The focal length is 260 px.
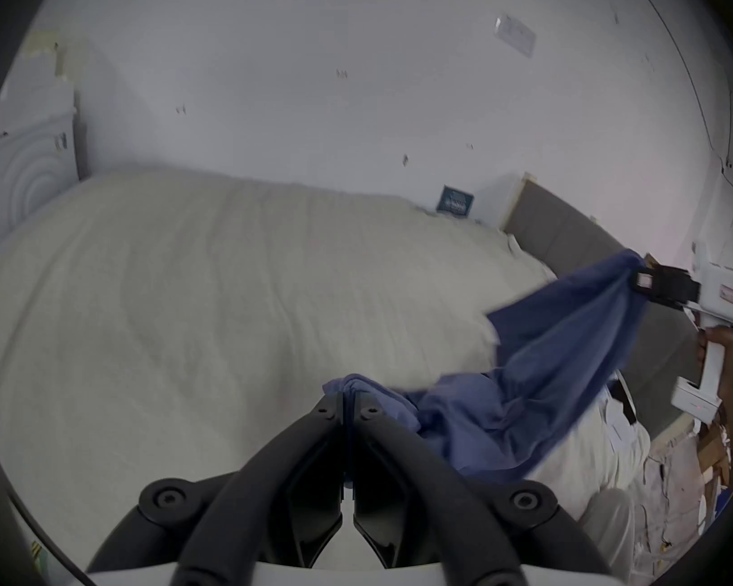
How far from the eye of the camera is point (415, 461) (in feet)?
0.21

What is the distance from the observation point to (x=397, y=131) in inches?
35.50

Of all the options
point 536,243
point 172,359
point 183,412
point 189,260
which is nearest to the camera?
point 183,412

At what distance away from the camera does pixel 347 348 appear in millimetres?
400

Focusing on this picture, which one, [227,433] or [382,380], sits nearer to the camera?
[227,433]

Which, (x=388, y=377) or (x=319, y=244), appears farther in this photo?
(x=319, y=244)

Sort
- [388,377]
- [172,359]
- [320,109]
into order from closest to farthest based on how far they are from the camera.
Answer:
[172,359] → [388,377] → [320,109]

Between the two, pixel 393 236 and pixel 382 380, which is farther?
pixel 393 236

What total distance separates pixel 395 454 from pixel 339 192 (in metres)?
1.08

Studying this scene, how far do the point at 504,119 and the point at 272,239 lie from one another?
3.724 feet

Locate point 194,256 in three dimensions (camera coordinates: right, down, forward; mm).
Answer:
(-352, -73, 440)

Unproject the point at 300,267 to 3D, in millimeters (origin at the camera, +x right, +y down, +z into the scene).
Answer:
(-137, -53, 516)

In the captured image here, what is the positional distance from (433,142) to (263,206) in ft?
2.49

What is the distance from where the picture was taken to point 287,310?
1.373 ft

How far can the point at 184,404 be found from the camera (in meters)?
0.25

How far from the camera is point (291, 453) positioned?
0.211 feet

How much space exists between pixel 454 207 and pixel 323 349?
105.4 cm

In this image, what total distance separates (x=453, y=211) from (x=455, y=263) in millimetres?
587

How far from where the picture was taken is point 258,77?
2.192 ft

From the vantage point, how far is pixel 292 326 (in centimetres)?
39.8

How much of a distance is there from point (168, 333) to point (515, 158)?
1456 mm

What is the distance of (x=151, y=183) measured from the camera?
25.40 inches

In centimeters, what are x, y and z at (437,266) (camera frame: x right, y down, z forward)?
(19.3, -7.1, 67.3)
